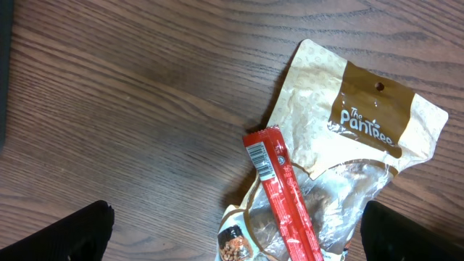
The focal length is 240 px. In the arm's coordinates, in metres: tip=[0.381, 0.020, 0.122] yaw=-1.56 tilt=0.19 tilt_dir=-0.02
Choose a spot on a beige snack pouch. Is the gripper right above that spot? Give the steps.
Beige snack pouch: pixel (361, 127)
Going straight down, the gripper lands at: (231, 131)
Error right in the image ≈ 0.107 m
Error up in the image ≈ 0.012 m
Image right, in the arm's axes = (cos(yaw), sin(yaw)) = (cos(-1.56), sin(-1.56)) = (0.011, -1.000)
Image up, in the arm's axes = (-sin(yaw), cos(yaw)) = (1.000, 0.011)
Move = error right × image right + error up × image up = 0.107 × (0.011, -1.000) + 0.012 × (1.000, 0.011) = (0.013, -0.107) m
Target = tip + move = (0.381, 0.020) + (0.013, -0.107) = (0.394, -0.087) m
Distance to move = √(0.013² + (-0.107)²) = 0.108 m
Lined up (within 0.02 m)? 0.108 ≥ 0.02, so no
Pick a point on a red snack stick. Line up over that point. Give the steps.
Red snack stick: pixel (264, 144)
Going straight down, the gripper lands at: (231, 131)
Error right in the image ≈ 0.029 m
Error up in the image ≈ -0.005 m
Image right, in the arm's axes = (cos(yaw), sin(yaw)) = (cos(-1.56), sin(-1.56)) = (0.011, -1.000)
Image up, in the arm's axes = (-sin(yaw), cos(yaw)) = (1.000, 0.011)
Move = error right × image right + error up × image up = 0.029 × (0.011, -1.000) + (-0.005) × (1.000, 0.011) = (-0.005, -0.029) m
Target = tip + move = (0.381, 0.020) + (-0.005, -0.029) = (0.376, -0.009) m
Distance to move = √((-0.005)² + (-0.029)²) = 0.029 m
Lined up before moving (within 0.02 m)? 0.029 ≥ 0.02, so no
